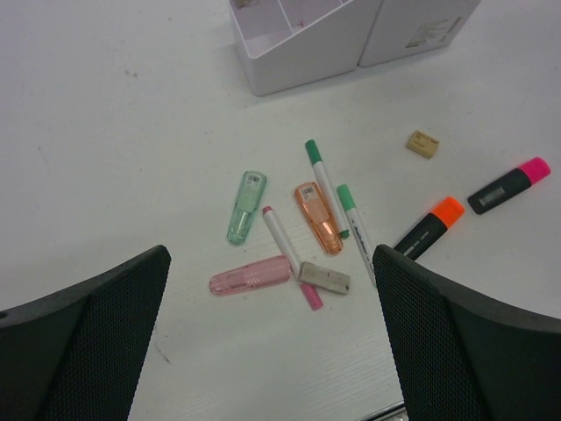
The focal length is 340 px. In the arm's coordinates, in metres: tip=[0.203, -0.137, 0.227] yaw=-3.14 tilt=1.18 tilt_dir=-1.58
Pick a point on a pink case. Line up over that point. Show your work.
Pink case: at (250, 275)
Going straight down, the gripper lands at: (271, 306)
Gap right in the image ≈ -0.022 m
Gap up in the image ≈ 0.030 m
Image right, in the arm's axes = (cos(yaw), sin(yaw)) = (cos(-3.14), sin(-3.14)) = (-1.000, -0.002)
Image up, in the arm's axes = (-sin(yaw), cos(yaw)) = (0.002, -1.000)
Move = gap right × image right + gap up × image up = -0.022 × (-1.000, -0.002) + 0.030 × (0.002, -1.000) = (0.022, -0.030) m
Goal = tip + move = (0.203, -0.137) + (0.022, -0.030) = (0.225, -0.167) m
Distance to move = √(0.022² + (-0.030)²) = 0.037 m
Lined up already (within 0.02 m)? 0.037 ≥ 0.02, so no
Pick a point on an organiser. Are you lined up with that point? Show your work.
Organiser: at (307, 44)
Going straight down, the gripper lands at: (271, 306)
Gap right in the image ≈ 0.035 m
Gap up in the image ≈ 0.265 m
Image right, in the arm's axes = (cos(yaw), sin(yaw)) = (cos(-3.14), sin(-3.14)) = (-1.000, -0.002)
Image up, in the arm's axes = (-sin(yaw), cos(yaw)) = (0.002, -1.000)
Move = gap right × image right + gap up × image up = 0.035 × (-1.000, -0.002) + 0.265 × (0.002, -1.000) = (-0.034, -0.265) m
Goal = tip + move = (0.203, -0.137) + (-0.034, -0.265) = (0.169, -0.402) m
Distance to move = √((-0.034)² + (-0.265)²) = 0.267 m
Lined up (within 0.02 m)? 0.267 ≥ 0.02, so no
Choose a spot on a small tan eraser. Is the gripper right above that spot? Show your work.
Small tan eraser: at (422, 144)
Going straight down, the gripper lands at: (271, 306)
Gap right in the image ≈ 0.179 m
Gap up in the image ≈ 0.187 m
Image right, in the arm's axes = (cos(yaw), sin(yaw)) = (cos(-3.14), sin(-3.14)) = (-1.000, -0.002)
Image up, in the arm's axes = (-sin(yaw), cos(yaw)) = (0.002, -1.000)
Move = gap right × image right + gap up × image up = 0.179 × (-1.000, -0.002) + 0.187 × (0.002, -1.000) = (-0.179, -0.187) m
Goal = tip + move = (0.203, -0.137) + (-0.179, -0.187) = (0.024, -0.324) m
Distance to move = √((-0.179)² + (-0.187)²) = 0.259 m
Lined up (within 0.02 m)? 0.259 ≥ 0.02, so no
